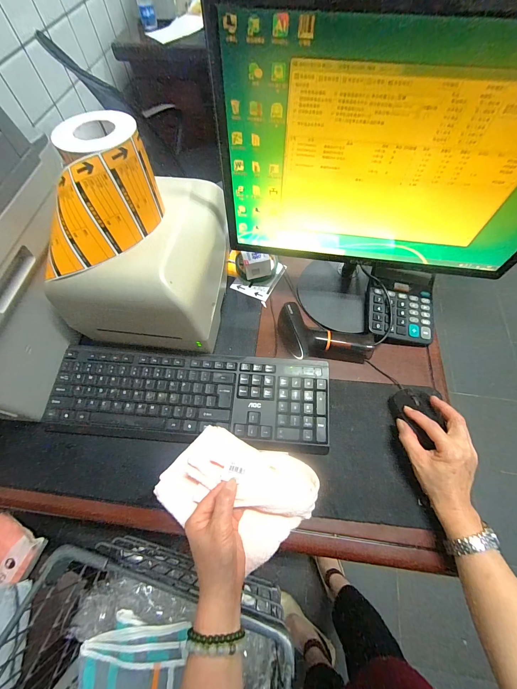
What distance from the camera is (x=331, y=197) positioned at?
1.225 ft

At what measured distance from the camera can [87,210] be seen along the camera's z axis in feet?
0.980

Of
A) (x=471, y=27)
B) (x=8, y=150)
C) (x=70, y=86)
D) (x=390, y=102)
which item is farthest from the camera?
(x=70, y=86)

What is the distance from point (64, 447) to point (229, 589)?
304mm

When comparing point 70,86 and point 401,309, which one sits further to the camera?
point 70,86

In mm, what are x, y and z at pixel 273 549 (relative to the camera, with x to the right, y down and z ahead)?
(18, 253, 341)

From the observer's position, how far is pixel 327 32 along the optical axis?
0.241m

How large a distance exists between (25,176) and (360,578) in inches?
51.92

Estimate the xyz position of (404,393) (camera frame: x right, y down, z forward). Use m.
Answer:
(0.227, 0.076, 0.431)

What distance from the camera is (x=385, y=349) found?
48.7cm

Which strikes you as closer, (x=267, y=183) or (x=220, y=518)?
(x=220, y=518)

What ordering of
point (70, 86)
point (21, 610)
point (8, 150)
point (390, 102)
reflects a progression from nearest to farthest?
point (390, 102), point (8, 150), point (21, 610), point (70, 86)

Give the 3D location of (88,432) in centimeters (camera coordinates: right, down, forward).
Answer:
(-25.3, 13.1, 41.2)

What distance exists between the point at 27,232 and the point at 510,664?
69.2 cm

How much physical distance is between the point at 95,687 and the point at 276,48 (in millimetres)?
764

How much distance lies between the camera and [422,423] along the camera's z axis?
1.222 ft

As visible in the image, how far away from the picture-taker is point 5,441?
382 mm

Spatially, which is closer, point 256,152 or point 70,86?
point 256,152

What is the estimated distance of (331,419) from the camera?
42.7 cm

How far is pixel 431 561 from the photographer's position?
348 millimetres

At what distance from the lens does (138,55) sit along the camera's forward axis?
1136 millimetres

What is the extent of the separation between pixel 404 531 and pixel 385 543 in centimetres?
2.9

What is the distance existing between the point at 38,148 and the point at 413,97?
435mm
